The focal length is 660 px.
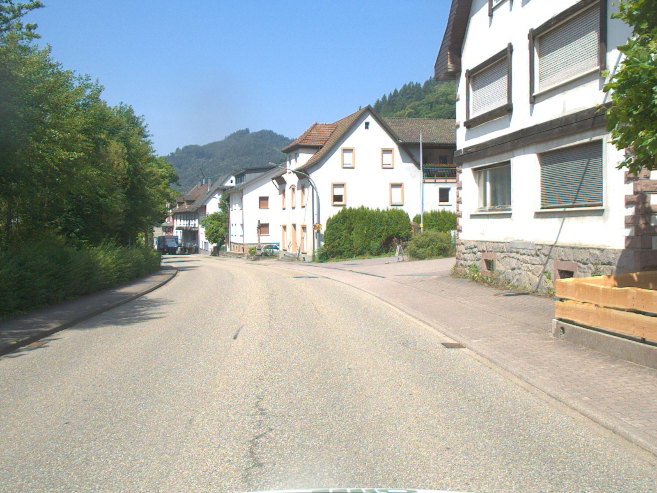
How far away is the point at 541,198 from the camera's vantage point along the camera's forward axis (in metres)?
16.6

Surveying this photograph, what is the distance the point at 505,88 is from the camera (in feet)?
60.8

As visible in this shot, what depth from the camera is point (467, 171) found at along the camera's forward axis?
69.6ft

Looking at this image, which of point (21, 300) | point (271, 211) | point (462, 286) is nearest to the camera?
point (21, 300)

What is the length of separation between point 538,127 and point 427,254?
21.1 m

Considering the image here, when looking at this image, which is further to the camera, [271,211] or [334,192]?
[271,211]

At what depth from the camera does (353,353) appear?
9.28 m

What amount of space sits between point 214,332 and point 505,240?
9901 millimetres

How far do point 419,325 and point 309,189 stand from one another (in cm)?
4090

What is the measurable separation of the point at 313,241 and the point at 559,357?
44.6 m

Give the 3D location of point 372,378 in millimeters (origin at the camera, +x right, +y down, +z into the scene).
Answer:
(500, 1446, 7610)

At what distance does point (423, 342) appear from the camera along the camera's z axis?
1040 centimetres

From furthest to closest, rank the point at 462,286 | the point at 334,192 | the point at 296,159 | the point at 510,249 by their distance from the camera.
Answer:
1. the point at 296,159
2. the point at 334,192
3. the point at 462,286
4. the point at 510,249

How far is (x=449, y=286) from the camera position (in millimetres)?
19861

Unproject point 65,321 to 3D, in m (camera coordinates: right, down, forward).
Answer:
(-5.37, 1.46, 13.52)

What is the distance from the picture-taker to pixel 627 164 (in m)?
10.3

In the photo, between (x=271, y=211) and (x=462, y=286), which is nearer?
(x=462, y=286)

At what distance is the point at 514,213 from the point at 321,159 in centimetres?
3587

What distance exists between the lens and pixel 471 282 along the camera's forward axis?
66.0 feet

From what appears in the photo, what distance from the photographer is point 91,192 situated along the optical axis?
27.9m

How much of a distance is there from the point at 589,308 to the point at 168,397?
5802 mm

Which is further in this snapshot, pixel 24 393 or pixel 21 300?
pixel 21 300

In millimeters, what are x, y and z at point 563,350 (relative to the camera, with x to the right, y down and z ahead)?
(3166, 1333, 8942)
